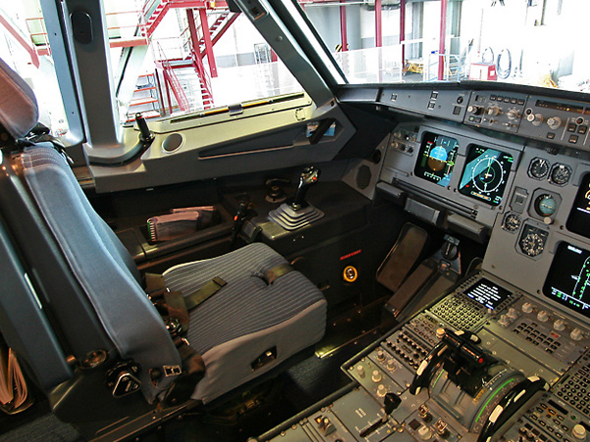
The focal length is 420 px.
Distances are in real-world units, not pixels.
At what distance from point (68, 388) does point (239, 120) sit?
1725mm

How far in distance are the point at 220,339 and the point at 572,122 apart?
149 cm

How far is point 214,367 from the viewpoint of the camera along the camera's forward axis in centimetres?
144

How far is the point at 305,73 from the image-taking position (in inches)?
93.1

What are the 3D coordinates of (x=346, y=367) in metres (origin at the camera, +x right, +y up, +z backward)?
(0.20, -0.59, -1.68)

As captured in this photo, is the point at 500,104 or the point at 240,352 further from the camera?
the point at 500,104

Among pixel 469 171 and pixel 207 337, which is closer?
pixel 207 337

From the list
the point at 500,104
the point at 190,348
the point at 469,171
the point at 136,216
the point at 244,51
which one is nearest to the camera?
the point at 190,348

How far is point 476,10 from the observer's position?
1957 mm

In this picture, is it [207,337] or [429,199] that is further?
[429,199]

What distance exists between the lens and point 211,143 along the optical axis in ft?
7.73

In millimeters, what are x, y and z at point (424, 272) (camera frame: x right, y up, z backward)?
(778, -314, -2550)

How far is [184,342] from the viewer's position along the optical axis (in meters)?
1.50

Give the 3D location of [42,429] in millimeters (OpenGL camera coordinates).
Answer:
(-1245, -1031, -1982)

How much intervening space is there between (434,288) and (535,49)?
4.44 ft

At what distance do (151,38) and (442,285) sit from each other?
138 inches

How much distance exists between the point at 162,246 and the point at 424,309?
1363 millimetres

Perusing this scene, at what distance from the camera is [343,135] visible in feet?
8.30

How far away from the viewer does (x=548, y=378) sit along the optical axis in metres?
1.49

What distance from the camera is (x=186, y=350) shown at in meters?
1.46

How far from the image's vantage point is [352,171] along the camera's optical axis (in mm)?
2692

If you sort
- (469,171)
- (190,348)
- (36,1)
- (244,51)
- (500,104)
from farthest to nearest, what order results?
(244,51) → (36,1) → (469,171) → (500,104) → (190,348)

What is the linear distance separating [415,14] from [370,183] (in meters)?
1.10
